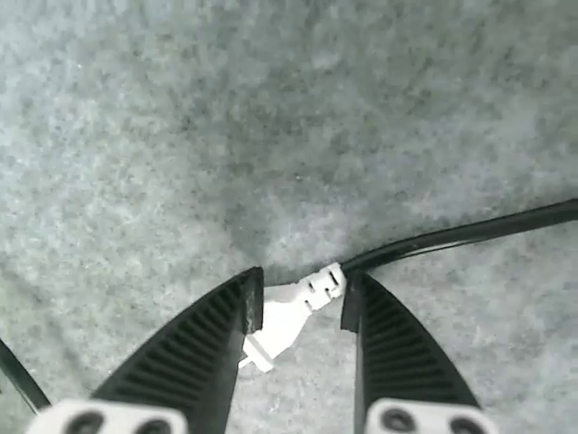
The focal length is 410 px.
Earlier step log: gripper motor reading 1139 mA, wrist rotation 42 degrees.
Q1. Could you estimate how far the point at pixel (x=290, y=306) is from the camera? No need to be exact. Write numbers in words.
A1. Twelve centimetres

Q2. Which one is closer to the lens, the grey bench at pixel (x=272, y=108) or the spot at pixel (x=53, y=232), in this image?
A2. The grey bench at pixel (x=272, y=108)

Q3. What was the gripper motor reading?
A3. The gripper motor reading was 1139 mA.

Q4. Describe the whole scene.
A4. A gripper with two dark, ridged fingers reaches in from the bottom of the view, with a white connector on a black cable between its fingertips. The cable runs off to the right across a mottled grey surface. Another piece of black cable shows at the lower left.

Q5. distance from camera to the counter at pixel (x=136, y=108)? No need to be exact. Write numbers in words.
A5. Twelve centimetres

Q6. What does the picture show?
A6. A gripper's dark fingers are positioned around a white connector on a black cable, above a mottled grey surface.

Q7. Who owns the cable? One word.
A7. Unknown

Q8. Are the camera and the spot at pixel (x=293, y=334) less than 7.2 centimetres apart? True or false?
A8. False

